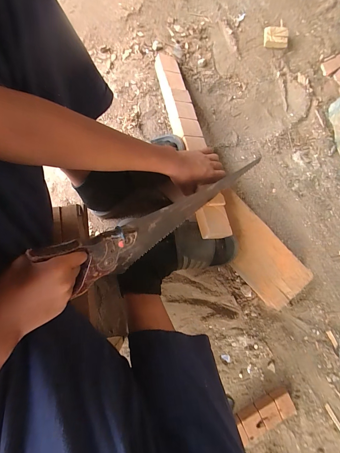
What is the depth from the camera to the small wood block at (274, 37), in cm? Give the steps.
Opposite edges: (263, 37), (288, 37)
Actual size across the view ≈ 7.2 cm
Size in pixels = 288 − 263 = 25 px
Focal length ≈ 240 px
Depth = focal length × actual size ÷ size in pixels = 240 × 7.2 ÷ 25 = 69.1 cm
